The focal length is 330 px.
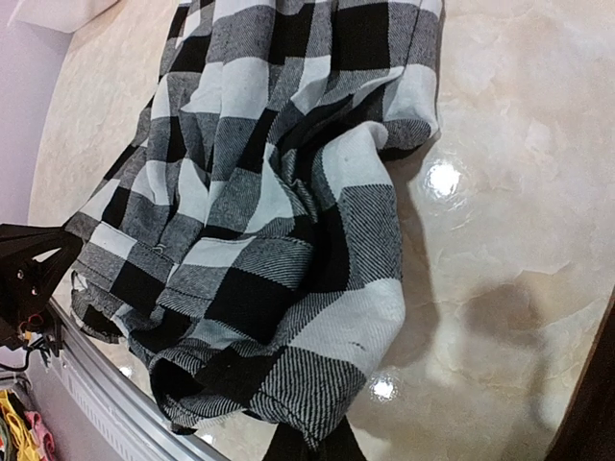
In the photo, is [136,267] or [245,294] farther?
[136,267]

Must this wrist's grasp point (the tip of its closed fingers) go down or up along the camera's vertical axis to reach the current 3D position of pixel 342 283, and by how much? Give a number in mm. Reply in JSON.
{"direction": "up", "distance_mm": 34}

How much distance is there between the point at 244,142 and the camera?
17.9cm

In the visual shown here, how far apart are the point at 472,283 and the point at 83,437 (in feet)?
1.87

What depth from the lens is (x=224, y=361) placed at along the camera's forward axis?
11.2 cm

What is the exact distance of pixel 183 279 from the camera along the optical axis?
13.9cm

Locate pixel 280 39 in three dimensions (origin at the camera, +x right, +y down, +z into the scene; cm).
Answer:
(-1.8, -11.8, 18.1)

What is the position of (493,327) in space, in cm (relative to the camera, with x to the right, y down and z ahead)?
(9.2, 4.9, 14.1)

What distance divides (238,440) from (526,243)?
0.767 feet

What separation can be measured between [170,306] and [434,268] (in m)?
0.13

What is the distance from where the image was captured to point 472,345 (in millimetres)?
145

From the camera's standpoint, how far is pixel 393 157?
167 mm

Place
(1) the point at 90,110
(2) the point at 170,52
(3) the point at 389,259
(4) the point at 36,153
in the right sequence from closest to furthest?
(3) the point at 389,259 → (2) the point at 170,52 → (1) the point at 90,110 → (4) the point at 36,153

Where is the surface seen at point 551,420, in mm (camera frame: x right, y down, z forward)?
(127, 100, 119)

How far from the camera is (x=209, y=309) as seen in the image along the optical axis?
0.12 meters

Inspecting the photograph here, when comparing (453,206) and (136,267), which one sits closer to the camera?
(453,206)

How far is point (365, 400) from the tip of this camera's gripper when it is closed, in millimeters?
94

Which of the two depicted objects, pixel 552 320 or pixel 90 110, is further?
pixel 90 110

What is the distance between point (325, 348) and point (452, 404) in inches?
4.17

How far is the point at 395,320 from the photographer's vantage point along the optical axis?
101 mm

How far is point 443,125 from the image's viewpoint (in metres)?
0.16

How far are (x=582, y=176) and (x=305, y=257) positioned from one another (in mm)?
142

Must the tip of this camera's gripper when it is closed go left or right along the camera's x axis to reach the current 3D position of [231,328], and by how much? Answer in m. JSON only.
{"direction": "left", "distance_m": 0.030}

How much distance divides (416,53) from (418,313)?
0.14 meters

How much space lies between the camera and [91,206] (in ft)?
0.70

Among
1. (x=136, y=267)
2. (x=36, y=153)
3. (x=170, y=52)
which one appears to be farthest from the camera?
(x=36, y=153)

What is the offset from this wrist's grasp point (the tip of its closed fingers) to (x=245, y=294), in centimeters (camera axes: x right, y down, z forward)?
(-2.5, -2.8, 2.7)
